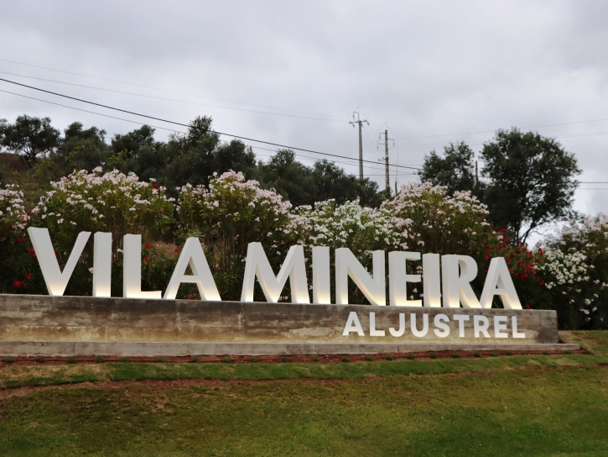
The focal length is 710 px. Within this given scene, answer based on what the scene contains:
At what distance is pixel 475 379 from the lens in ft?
58.0

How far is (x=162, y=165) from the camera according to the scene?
44030 millimetres

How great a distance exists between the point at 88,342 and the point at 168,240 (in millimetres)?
21350

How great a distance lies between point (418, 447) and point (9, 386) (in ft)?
24.6

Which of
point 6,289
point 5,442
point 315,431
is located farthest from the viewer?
point 6,289

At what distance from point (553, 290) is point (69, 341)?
713 inches

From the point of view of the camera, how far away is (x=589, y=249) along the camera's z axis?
2727 centimetres

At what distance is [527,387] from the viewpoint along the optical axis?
17779 mm

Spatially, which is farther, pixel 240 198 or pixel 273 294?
pixel 240 198

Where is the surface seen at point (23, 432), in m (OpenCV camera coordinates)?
(-4.48, 3.25, 11.24)

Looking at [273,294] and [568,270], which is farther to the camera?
[568,270]

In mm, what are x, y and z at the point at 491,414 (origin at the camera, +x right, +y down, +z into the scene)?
(4083, 4058, 15630)

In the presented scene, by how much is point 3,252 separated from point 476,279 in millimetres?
15444

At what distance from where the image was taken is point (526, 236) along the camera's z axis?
131 feet

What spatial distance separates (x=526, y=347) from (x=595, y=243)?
819 cm

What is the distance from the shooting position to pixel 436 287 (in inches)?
806

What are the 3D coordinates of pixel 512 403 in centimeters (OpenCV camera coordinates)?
(482, 404, 1652)

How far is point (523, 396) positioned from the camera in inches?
675

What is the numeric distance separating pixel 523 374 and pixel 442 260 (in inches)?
154

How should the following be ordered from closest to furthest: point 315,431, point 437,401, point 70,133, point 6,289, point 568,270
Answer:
point 315,431 → point 437,401 → point 6,289 → point 568,270 → point 70,133

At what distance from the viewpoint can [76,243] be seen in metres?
15.6

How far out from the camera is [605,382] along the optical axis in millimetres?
19206

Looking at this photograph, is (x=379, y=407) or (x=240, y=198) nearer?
(x=379, y=407)
